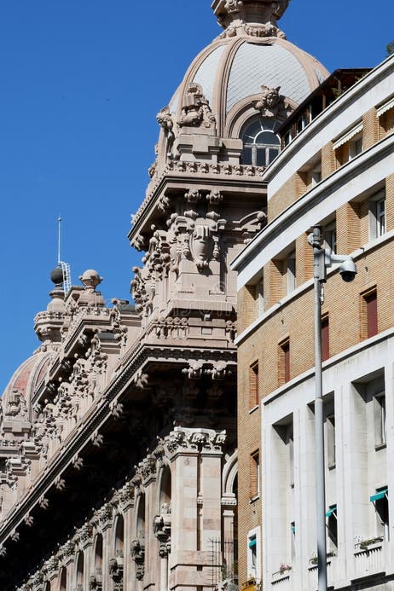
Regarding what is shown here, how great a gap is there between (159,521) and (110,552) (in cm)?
1216

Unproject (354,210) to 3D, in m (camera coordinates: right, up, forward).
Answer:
(4.15, 2.25, 50.98)

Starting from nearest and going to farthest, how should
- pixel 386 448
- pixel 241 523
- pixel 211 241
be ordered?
pixel 386 448, pixel 241 523, pixel 211 241

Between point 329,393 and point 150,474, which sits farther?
point 150,474

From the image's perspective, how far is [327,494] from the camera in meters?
50.8

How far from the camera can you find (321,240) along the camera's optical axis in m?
40.2

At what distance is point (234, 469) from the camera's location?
6732 centimetres

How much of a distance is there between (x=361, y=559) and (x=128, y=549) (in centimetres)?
2811

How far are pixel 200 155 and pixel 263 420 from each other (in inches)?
665

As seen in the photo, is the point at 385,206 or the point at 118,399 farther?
the point at 118,399

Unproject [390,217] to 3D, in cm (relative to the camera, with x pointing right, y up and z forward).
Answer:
(485, 195, 4855)

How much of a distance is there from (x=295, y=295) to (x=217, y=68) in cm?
2148

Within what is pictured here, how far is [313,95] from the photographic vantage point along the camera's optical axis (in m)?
59.0

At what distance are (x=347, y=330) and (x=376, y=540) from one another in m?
5.79

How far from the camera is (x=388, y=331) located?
47480mm

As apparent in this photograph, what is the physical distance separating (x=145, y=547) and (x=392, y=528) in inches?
1064

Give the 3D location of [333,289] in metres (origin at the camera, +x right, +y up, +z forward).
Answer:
(3.63, 0.16, 51.57)

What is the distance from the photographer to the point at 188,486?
66.7 m

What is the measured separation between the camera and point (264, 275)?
57.8 m

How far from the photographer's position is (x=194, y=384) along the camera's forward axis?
220ft

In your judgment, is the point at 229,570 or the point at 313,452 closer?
the point at 313,452

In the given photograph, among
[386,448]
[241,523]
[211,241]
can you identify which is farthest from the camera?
[211,241]

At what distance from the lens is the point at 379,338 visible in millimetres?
47853
